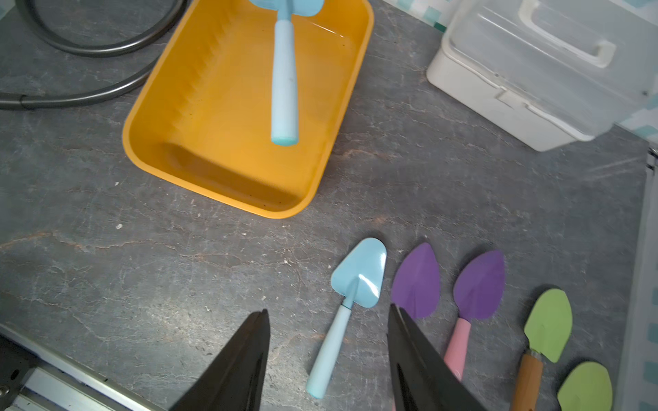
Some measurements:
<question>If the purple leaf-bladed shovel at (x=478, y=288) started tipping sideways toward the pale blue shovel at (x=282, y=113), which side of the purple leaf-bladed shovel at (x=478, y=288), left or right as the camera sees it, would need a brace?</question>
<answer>left</answer>
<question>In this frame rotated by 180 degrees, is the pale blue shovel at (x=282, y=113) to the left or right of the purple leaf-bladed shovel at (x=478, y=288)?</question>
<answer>right</answer>
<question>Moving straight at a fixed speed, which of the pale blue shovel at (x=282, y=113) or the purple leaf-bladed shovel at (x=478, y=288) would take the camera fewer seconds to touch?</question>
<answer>the pale blue shovel</answer>
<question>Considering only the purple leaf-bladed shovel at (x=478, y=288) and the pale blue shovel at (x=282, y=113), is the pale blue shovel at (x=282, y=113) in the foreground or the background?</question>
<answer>the foreground</answer>
